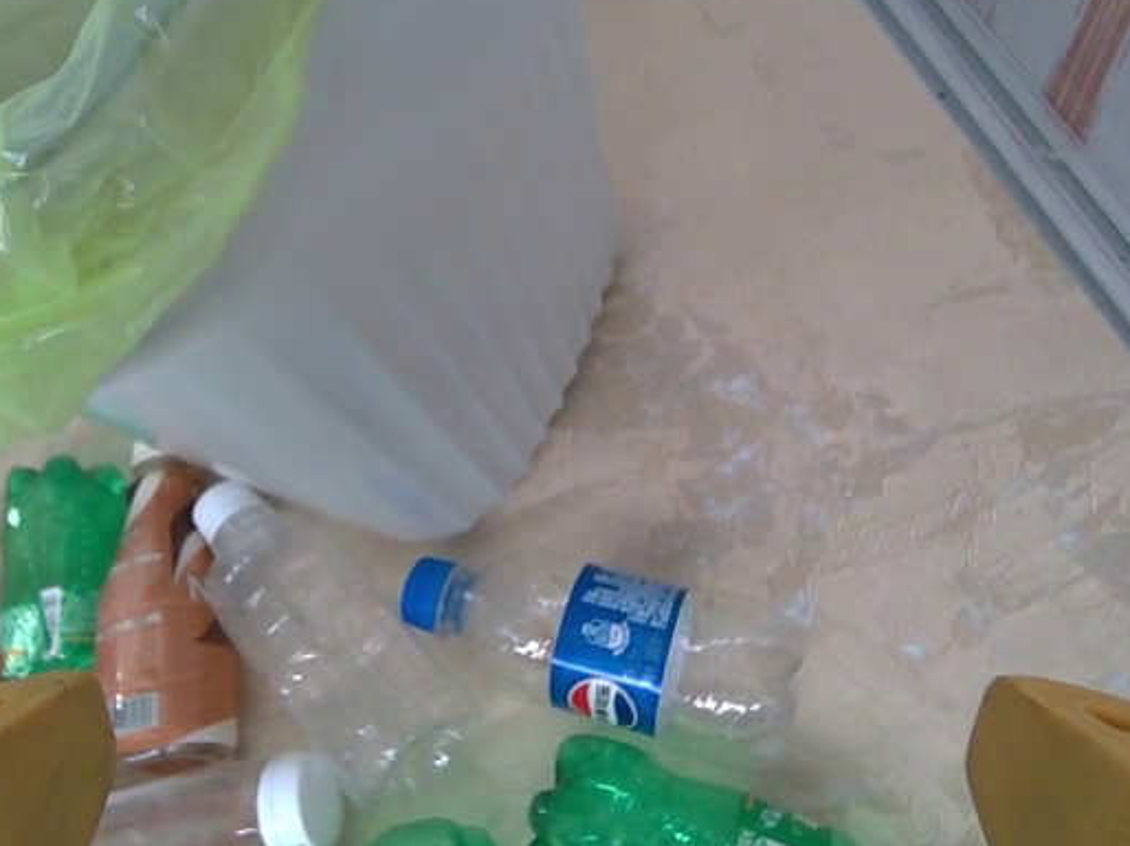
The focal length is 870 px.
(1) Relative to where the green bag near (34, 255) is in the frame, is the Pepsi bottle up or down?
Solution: Down
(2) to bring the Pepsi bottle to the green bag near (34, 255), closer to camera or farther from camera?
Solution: Closer
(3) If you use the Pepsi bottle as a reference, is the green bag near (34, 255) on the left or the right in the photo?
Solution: Left
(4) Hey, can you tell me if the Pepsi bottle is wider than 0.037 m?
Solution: Yes
